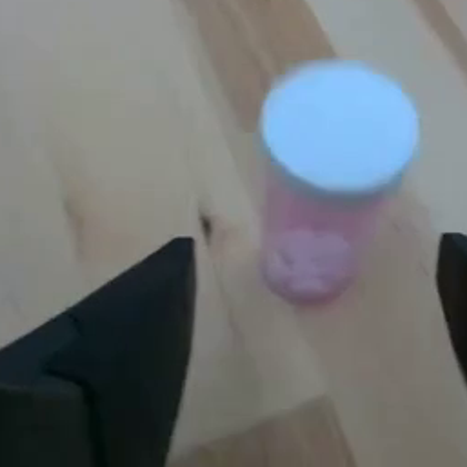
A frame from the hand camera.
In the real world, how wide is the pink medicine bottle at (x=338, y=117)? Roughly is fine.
2 centimeters
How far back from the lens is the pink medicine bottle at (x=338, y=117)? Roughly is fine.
10 centimeters
